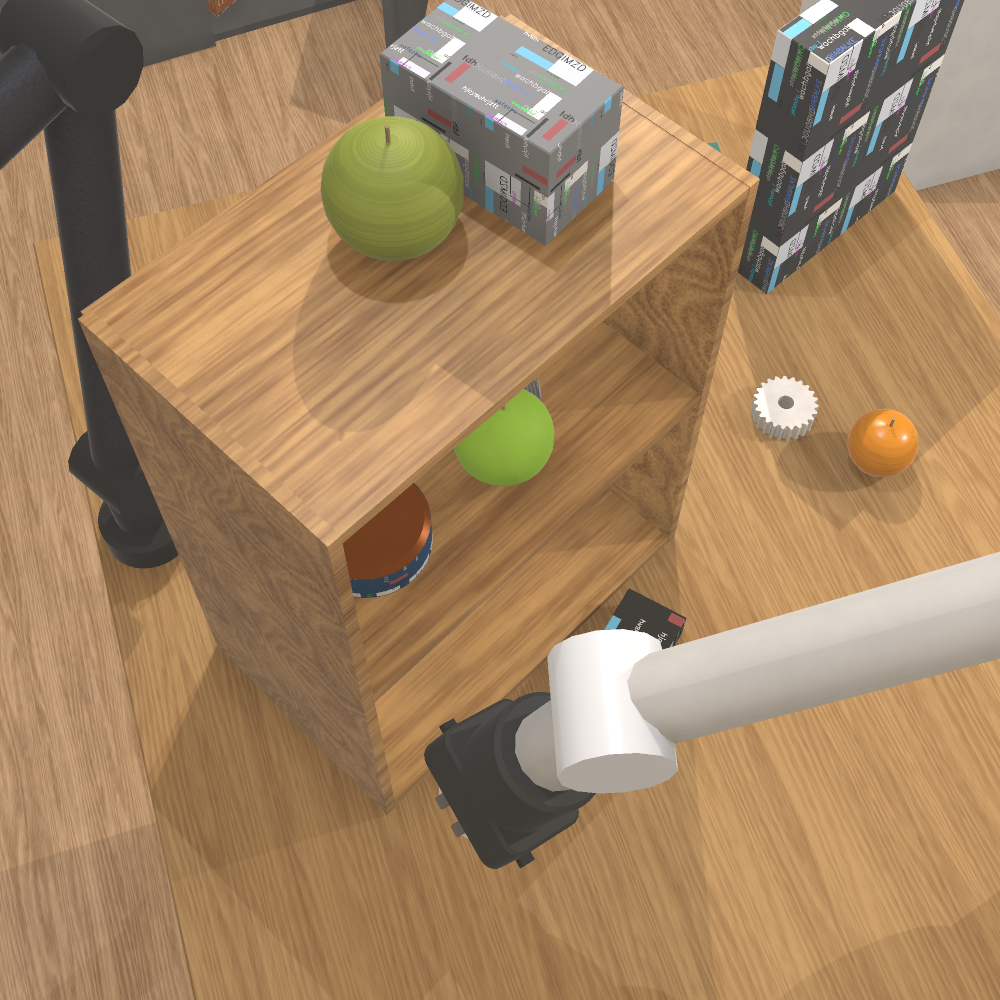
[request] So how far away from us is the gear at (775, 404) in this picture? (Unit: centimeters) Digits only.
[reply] 121.5
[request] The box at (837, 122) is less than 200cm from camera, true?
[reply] yes
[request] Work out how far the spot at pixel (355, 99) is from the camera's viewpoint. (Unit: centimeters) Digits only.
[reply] 250.8
